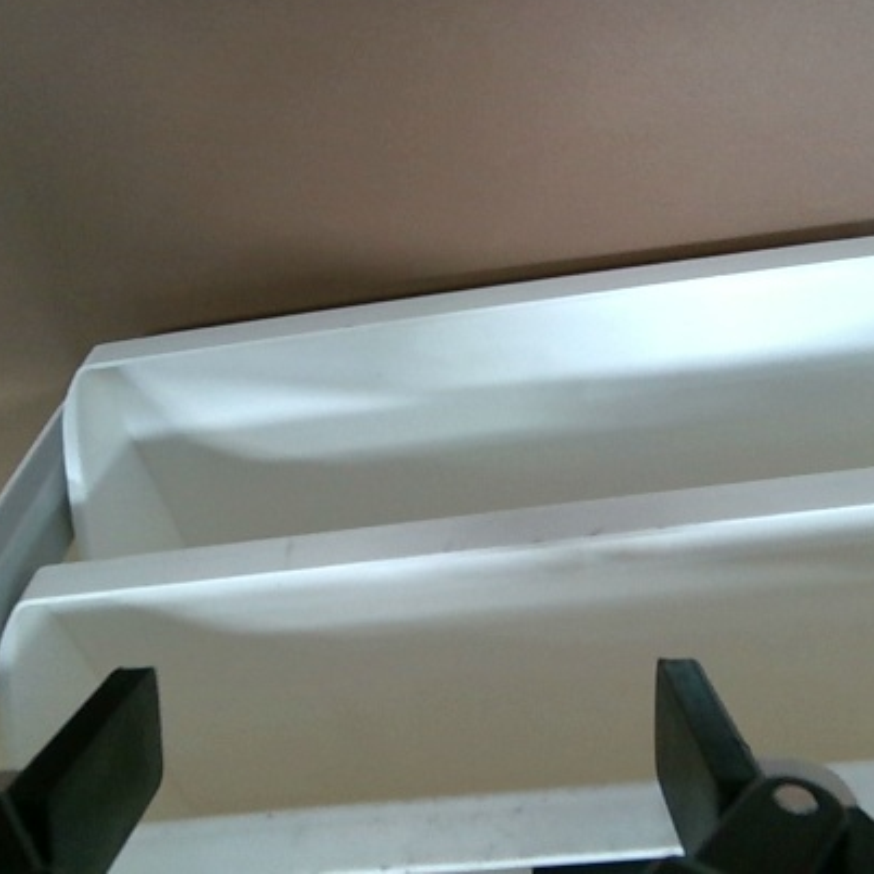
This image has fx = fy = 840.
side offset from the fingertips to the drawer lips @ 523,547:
24 mm to the right.
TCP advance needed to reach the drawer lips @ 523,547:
27 mm.
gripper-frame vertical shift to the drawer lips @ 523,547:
18 mm up.
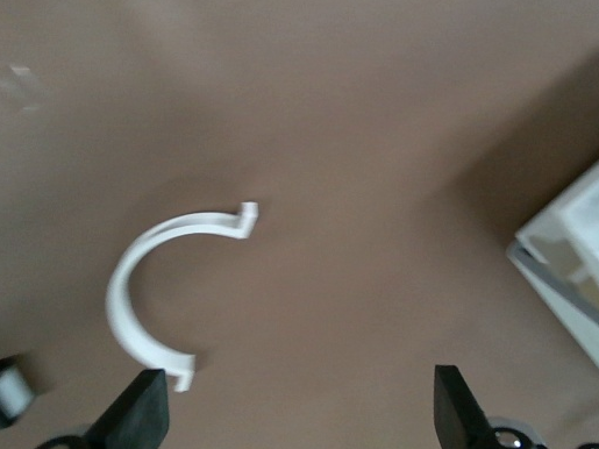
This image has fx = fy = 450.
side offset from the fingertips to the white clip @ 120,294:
176 mm to the left.
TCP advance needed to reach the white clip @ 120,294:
228 mm.
